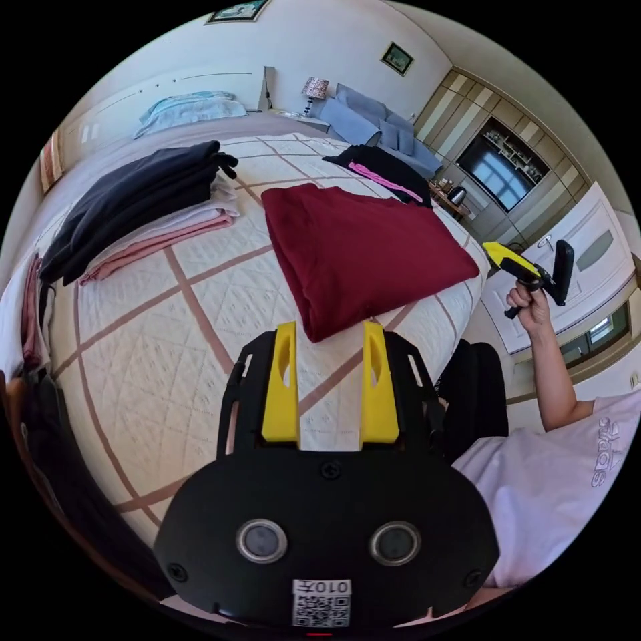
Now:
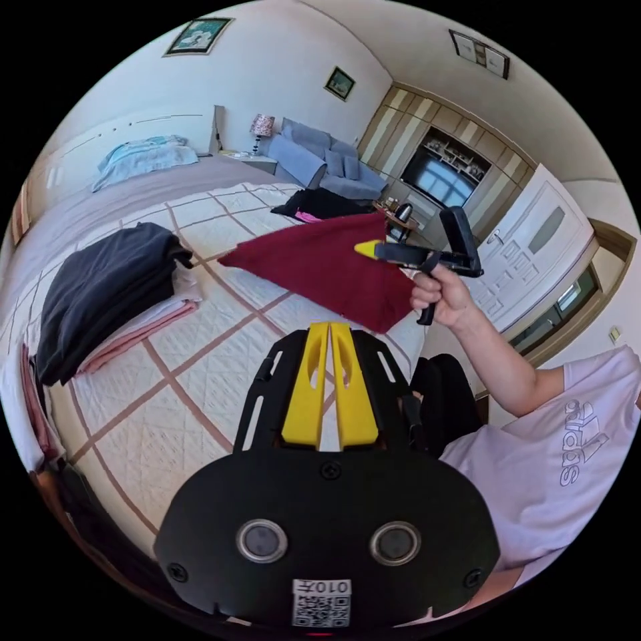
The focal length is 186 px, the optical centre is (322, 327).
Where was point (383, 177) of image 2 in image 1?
[438, 158]
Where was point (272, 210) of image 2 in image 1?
[323, 158]
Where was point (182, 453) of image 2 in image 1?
[174, 373]
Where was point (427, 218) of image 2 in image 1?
[480, 208]
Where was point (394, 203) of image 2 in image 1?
[447, 185]
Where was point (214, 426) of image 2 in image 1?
[221, 346]
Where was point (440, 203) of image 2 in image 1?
[495, 196]
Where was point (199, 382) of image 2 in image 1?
[217, 294]
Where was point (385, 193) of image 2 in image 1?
[439, 174]
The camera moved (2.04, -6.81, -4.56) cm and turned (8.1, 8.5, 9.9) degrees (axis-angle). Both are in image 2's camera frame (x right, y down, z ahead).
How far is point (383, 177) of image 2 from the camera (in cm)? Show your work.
Match in image 1: (438, 158)
Lens distortion: too large to triangulate
Estimated depth ≈ 280.9 cm
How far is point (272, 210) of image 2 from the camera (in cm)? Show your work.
Match in image 1: (323, 158)
Lens distortion: too large to triangulate
Estimated depth ≈ 61.9 cm
